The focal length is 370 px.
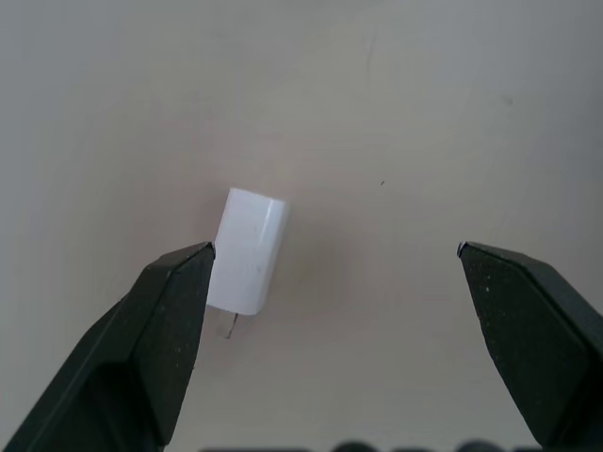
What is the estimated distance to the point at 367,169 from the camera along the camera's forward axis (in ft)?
0.566

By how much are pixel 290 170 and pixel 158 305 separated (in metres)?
0.117

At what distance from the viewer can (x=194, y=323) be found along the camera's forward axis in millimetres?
85

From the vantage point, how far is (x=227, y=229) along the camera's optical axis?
5.75 inches

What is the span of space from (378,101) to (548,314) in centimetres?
13.1

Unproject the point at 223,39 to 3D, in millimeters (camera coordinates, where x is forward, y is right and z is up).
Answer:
(173, -37, 89)

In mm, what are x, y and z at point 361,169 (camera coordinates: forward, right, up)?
(173, 27, 27)

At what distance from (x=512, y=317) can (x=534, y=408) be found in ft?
0.058

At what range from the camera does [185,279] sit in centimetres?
7.8

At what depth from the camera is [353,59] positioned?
0.569 feet

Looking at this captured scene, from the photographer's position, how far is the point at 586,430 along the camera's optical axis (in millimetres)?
61

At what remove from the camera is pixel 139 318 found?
0.204 ft

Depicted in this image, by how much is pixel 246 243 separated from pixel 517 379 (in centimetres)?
10.0

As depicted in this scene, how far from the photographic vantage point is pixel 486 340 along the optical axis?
3.61 inches

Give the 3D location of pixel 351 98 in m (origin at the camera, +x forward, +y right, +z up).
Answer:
(0.174, 0.023, 0.061)

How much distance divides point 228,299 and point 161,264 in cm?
6.7

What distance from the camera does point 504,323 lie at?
0.081m
